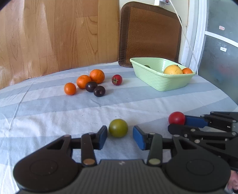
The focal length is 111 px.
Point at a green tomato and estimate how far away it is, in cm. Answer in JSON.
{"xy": [118, 128], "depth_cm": 14.6}
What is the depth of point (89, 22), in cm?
34.9
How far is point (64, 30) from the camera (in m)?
0.332
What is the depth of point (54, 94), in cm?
24.7
